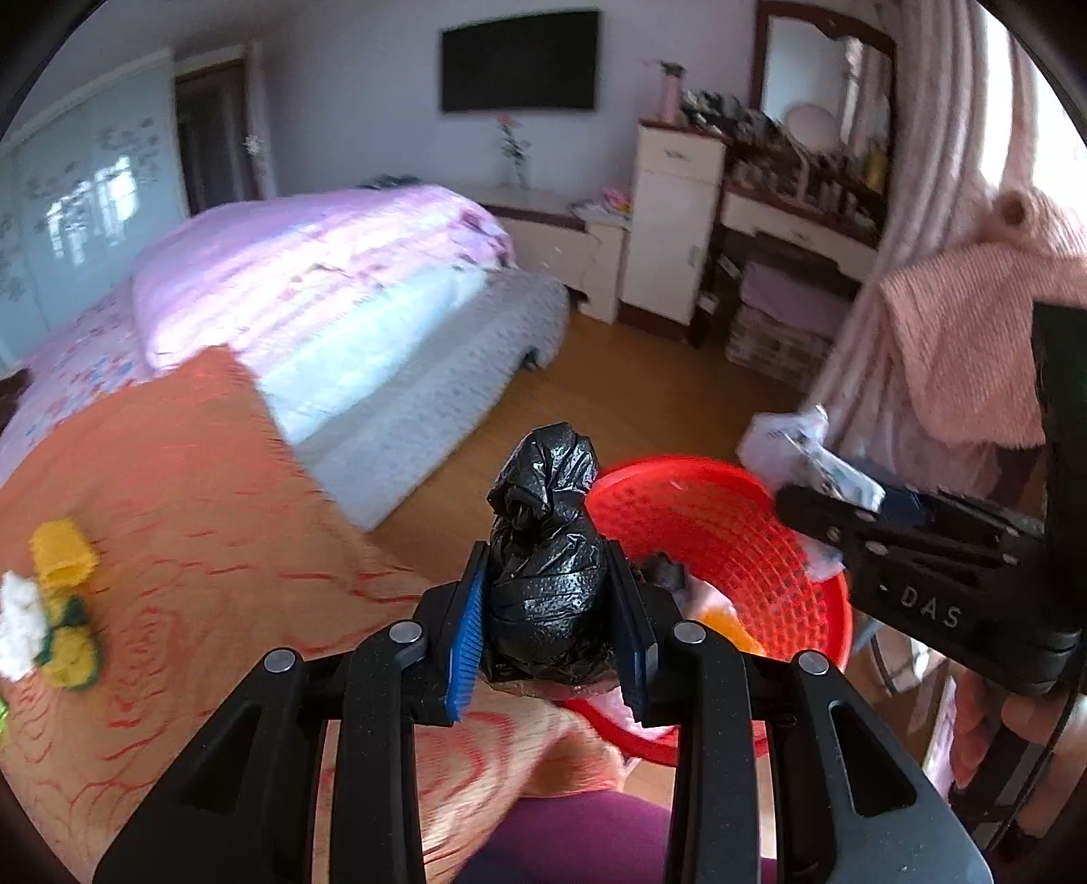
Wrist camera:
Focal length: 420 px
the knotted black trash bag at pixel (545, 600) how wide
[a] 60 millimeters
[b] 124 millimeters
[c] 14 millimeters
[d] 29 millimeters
d
